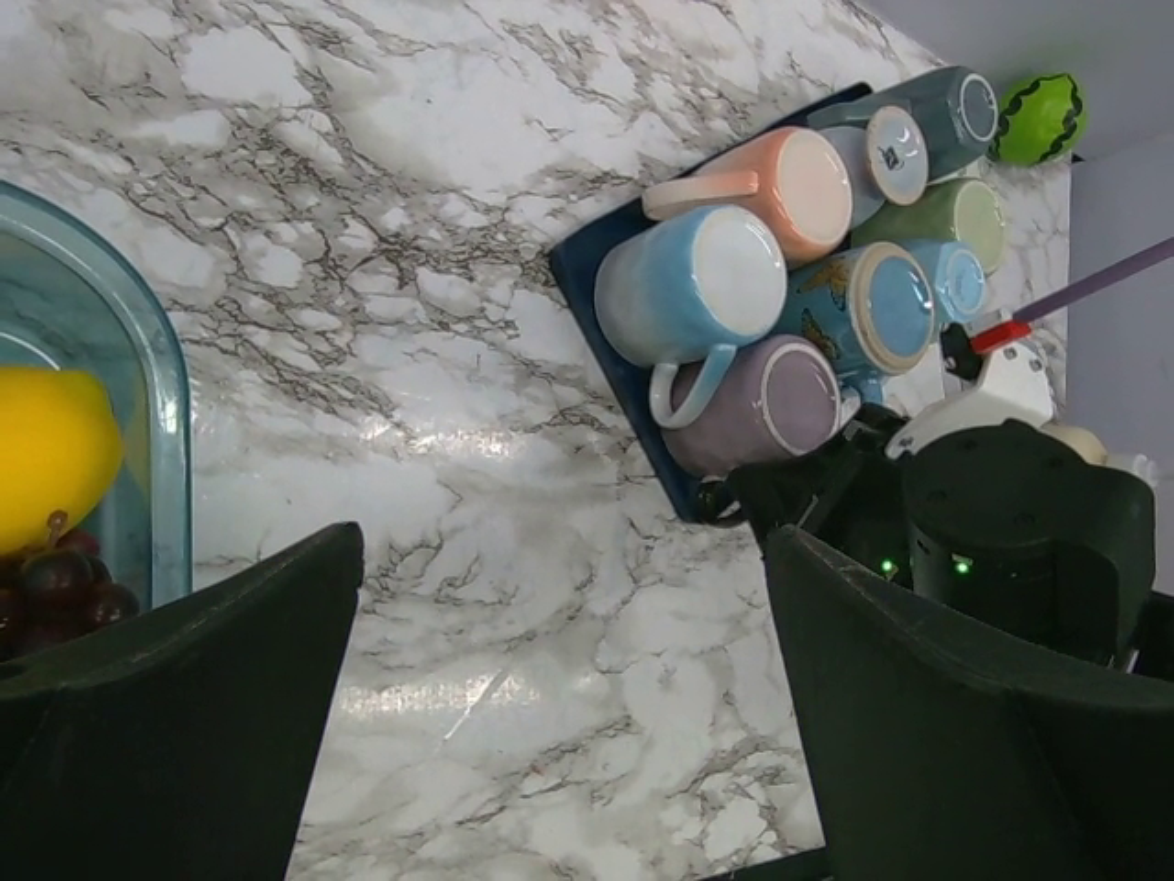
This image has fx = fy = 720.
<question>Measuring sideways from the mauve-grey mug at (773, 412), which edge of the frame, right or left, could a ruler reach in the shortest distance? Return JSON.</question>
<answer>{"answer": "right"}</answer>
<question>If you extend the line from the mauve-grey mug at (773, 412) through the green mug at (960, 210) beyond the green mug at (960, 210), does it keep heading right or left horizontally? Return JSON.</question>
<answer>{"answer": "right"}</answer>
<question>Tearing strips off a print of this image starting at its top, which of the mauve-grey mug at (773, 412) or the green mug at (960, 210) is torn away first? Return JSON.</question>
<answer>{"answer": "the green mug"}</answer>
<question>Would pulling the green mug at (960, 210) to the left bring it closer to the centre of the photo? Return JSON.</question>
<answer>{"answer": "yes"}</answer>
